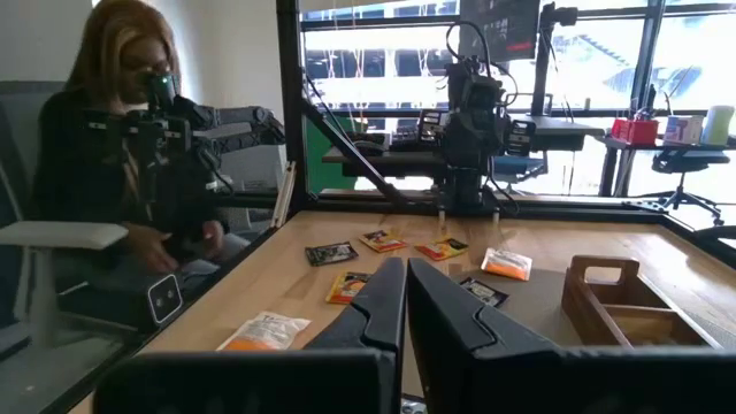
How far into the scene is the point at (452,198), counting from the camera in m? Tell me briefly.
Its depth is about 0.777 m.
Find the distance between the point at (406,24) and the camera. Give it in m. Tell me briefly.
About 3.289 m.
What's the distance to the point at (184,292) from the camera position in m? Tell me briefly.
It's about 0.463 m away.
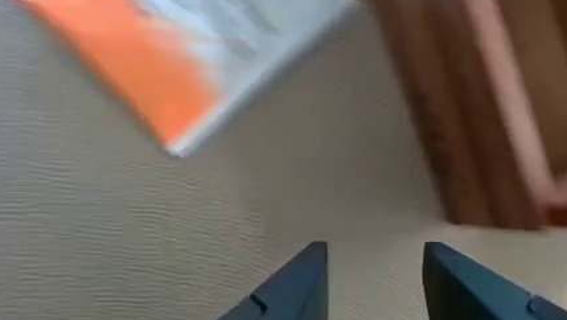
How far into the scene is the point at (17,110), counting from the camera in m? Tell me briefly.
Its depth is about 0.134 m.
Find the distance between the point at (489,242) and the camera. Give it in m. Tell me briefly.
About 0.157 m.
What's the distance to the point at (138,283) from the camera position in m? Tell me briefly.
It's about 0.134 m away.
